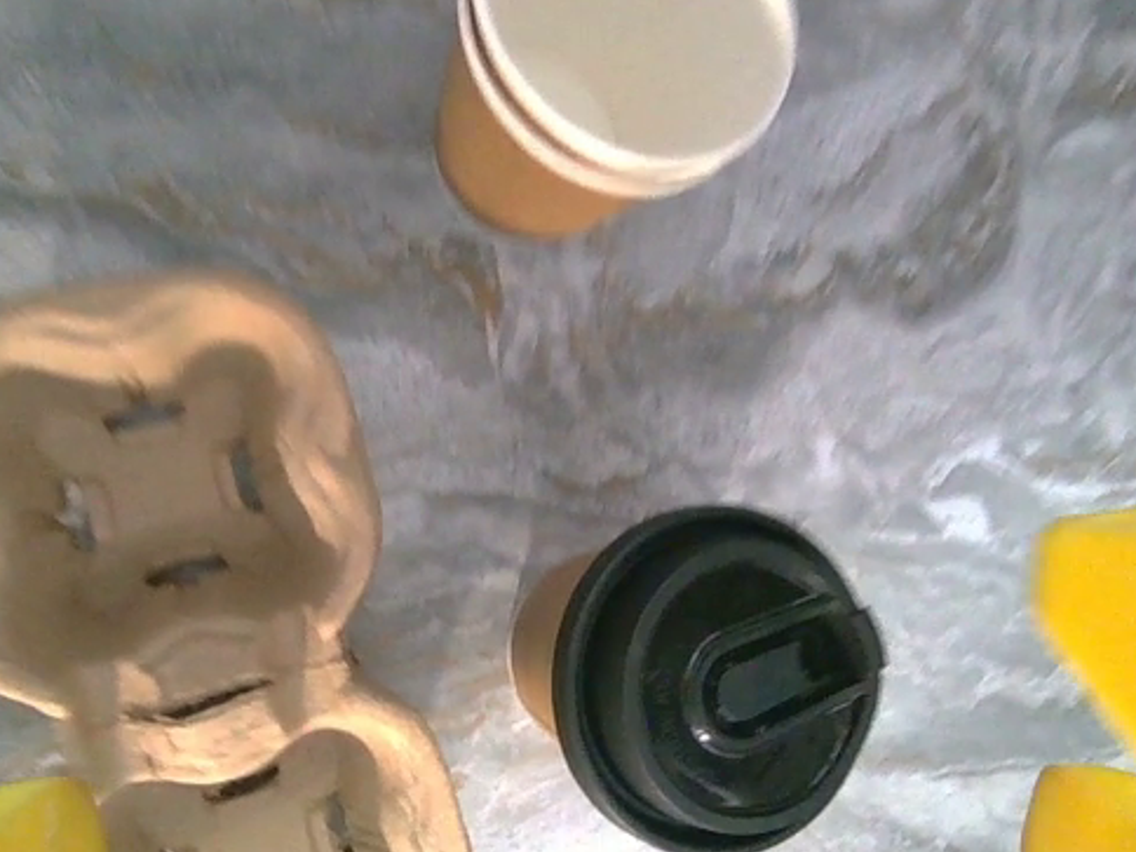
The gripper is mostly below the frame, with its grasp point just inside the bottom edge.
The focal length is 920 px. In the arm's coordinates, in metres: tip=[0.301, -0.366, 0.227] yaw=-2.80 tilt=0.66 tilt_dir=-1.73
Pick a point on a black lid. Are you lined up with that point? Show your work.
Black lid: at (717, 658)
Where the gripper would land if lowered vertically: (347, 681)
Error right in the image ≈ 0.080 m
Error up in the image ≈ 0.008 m
Image right, in the arm's axes = (cos(yaw), sin(yaw)) = (cos(-2.80), sin(-2.80)) = (-0.942, -0.335)
Image up, in the arm's axes = (-sin(yaw), cos(yaw)) = (0.335, -0.942)
Move = error right · image right + error up · image up = 0.080 · (-0.942, -0.335) + 0.008 · (0.335, -0.942) = (-0.073, -0.034) m
New position = tip + move = (0.301, -0.366) + (-0.073, -0.034) = (0.228, -0.400) m
Distance to move = √((-0.073)² + (-0.034)²) = 0.081 m
Lined up (within 0.02 m)? 0.081 ≥ 0.02, so no
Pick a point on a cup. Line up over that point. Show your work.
Cup: at (623, 52)
Where the gripper would land if lowered vertically: (347, 681)
Error right in the image ≈ 0.057 m
Error up in the image ≈ 0.156 m
Image right, in the arm's axes = (cos(yaw), sin(yaw)) = (cos(-2.80), sin(-2.80)) = (-0.942, -0.335)
Image up, in the arm's axes = (-sin(yaw), cos(yaw)) = (0.335, -0.942)
Move = error right · image right + error up · image up = 0.057 · (-0.942, -0.335) + 0.156 · (0.335, -0.942) = (-0.001, -0.166) m
New position = tip + move = (0.301, -0.366) + (-0.001, -0.166) = (0.300, -0.532) m
Distance to move = √((-0.001)² + (-0.166)²) = 0.166 m
Lined up before the move (within 0.02 m)? 0.166 ≥ 0.02, so no
